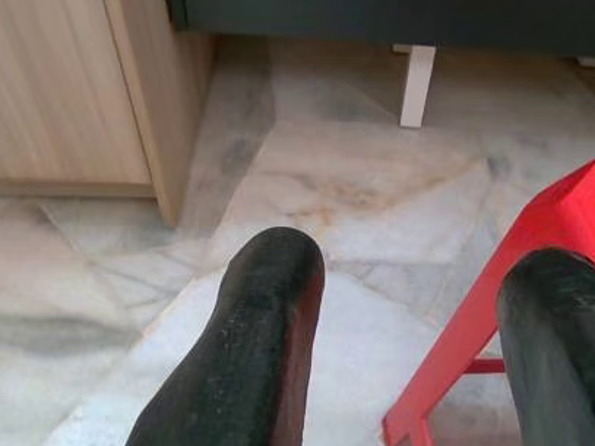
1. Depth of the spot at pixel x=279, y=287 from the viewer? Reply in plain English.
Estimated at 0.085 meters.
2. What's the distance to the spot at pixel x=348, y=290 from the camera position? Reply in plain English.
0.816 meters from the camera.
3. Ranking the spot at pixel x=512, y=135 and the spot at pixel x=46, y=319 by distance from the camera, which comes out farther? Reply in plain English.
The spot at pixel x=512, y=135 is the farther one.
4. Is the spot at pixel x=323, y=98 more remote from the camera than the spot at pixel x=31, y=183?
Yes
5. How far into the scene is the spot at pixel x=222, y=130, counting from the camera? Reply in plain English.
The spot at pixel x=222, y=130 sits about 1.037 meters away.
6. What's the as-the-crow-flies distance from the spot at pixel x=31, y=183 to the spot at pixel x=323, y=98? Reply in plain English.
About 0.518 meters, straight-line.
